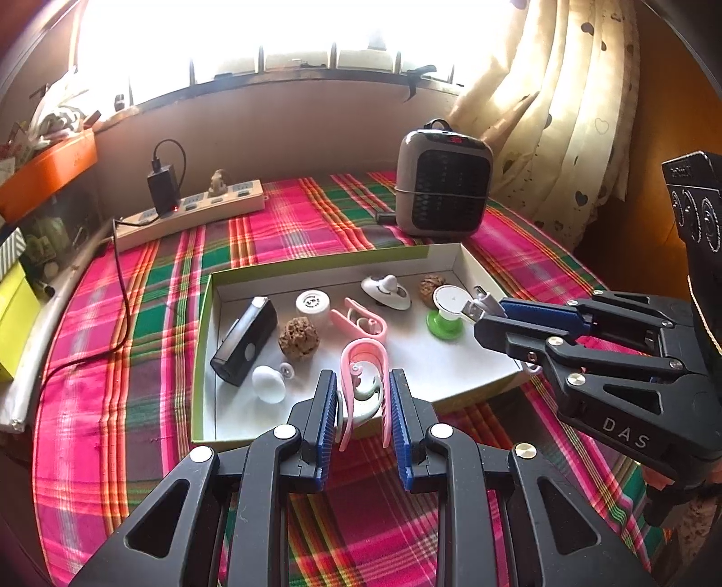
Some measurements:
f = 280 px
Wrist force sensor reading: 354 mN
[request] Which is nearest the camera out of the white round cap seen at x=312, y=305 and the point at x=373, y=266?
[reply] Between the white round cap seen at x=312, y=305 and the point at x=373, y=266, the one that comes first in depth is the white round cap seen at x=312, y=305.
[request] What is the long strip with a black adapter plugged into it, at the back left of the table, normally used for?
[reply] Supplying power to several plugs
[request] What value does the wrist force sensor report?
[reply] The wrist force sensor reports 354 mN.
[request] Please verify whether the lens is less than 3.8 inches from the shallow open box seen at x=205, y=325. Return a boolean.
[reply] False
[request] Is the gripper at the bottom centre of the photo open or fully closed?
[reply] Partly open
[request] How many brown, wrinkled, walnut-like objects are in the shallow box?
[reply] Two
